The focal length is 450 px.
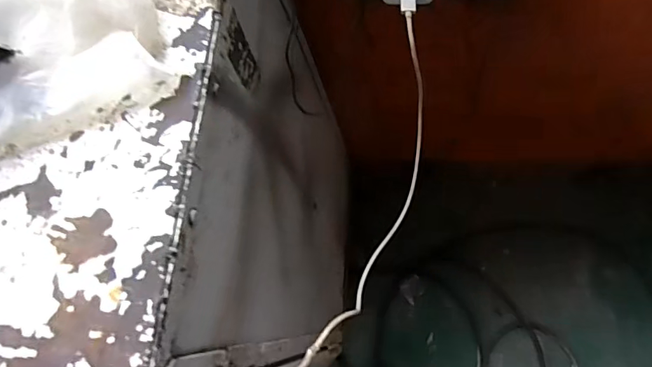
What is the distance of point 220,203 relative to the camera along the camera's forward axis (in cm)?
38.2

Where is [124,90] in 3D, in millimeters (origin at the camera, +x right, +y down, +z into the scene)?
(-139, -69, 343)

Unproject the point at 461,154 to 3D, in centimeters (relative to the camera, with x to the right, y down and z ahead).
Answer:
(34.2, -7.4, 107.5)

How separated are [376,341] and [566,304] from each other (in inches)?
18.14

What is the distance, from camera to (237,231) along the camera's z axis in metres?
0.424

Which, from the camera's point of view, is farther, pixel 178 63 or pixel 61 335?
pixel 178 63

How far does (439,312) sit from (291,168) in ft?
2.207

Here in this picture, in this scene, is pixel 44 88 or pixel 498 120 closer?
pixel 44 88

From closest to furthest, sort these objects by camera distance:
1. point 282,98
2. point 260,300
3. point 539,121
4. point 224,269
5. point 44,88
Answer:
point 44,88 → point 224,269 → point 260,300 → point 282,98 → point 539,121

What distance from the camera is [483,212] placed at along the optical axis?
42.60 inches

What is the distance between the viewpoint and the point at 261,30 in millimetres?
465

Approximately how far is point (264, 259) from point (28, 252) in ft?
0.689

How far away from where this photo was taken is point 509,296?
1.049 meters

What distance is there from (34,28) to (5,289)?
0.567 feet

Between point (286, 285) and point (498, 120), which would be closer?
point (286, 285)

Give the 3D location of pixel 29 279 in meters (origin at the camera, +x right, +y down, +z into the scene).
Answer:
(-0.177, 0.056, 0.319)

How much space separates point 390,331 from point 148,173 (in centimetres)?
88.2

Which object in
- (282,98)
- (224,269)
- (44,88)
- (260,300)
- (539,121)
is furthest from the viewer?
(539,121)

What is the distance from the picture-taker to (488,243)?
1.078 m

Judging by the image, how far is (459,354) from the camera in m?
1.047

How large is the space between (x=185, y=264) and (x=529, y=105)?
88.9 centimetres

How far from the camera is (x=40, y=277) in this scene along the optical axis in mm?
317

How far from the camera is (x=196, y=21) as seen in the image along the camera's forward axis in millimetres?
357
